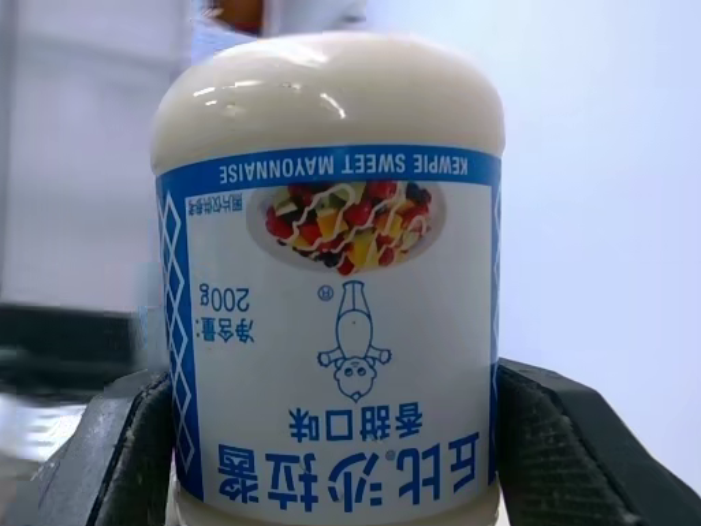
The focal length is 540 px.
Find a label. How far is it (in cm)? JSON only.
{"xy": [331, 272], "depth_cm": 7.3}
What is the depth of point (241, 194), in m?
0.074
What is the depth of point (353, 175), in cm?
7.1
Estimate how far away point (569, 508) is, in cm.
7.0
